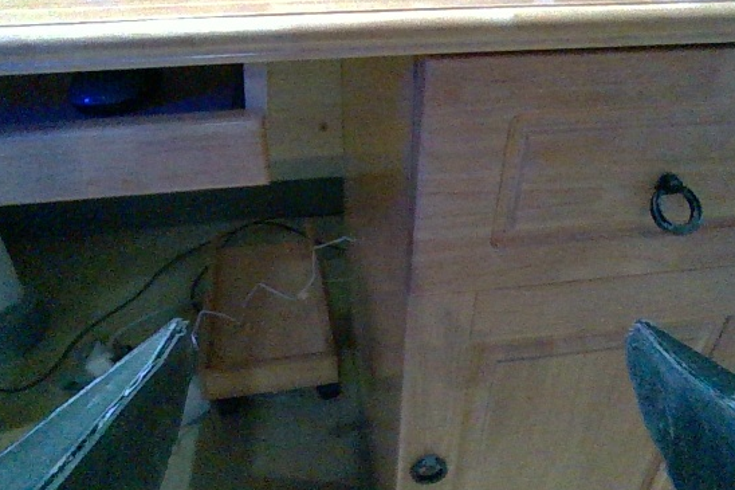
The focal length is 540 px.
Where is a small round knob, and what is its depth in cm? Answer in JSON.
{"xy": [429, 470], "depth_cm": 57.6}
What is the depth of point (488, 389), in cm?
52.1
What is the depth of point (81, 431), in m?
0.069
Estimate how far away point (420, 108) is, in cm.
35.2
